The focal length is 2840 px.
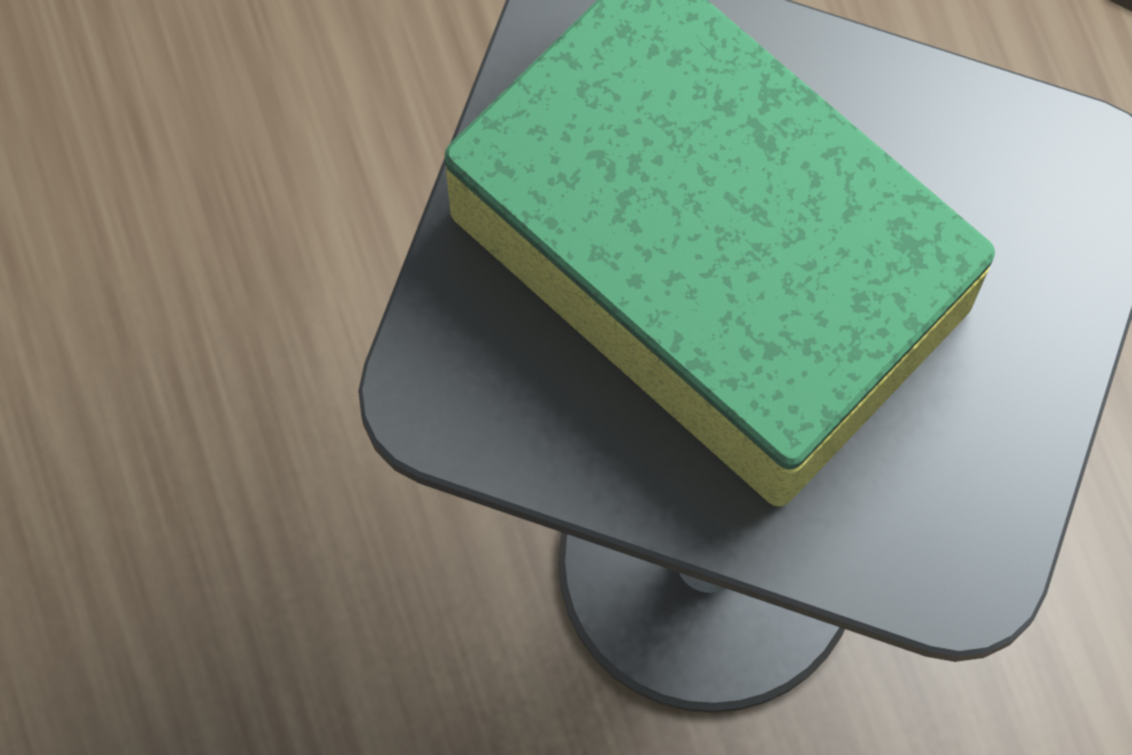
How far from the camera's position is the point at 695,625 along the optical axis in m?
0.856

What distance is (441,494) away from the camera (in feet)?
2.874

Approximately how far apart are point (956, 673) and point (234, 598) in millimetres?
221

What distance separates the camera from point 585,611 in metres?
0.857

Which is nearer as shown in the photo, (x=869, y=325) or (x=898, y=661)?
(x=869, y=325)

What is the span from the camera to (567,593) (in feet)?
2.820

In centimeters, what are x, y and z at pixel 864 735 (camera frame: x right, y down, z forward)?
(9.0, 10.8, 85.4)

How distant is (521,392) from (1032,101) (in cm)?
13.1

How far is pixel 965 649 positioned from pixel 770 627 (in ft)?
0.872

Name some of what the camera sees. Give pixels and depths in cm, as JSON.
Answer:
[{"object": "sponge", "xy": [716, 232], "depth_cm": 57.9}]

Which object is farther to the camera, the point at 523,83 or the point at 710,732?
the point at 710,732

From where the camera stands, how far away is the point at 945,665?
0.860m

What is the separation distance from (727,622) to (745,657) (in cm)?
1.2

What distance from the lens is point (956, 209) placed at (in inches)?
24.41

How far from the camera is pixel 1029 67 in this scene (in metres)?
0.918

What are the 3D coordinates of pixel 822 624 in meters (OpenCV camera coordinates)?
(0.077, 0.075, 0.856)

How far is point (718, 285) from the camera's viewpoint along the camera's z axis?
576 mm

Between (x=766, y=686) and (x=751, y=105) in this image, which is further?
(x=766, y=686)
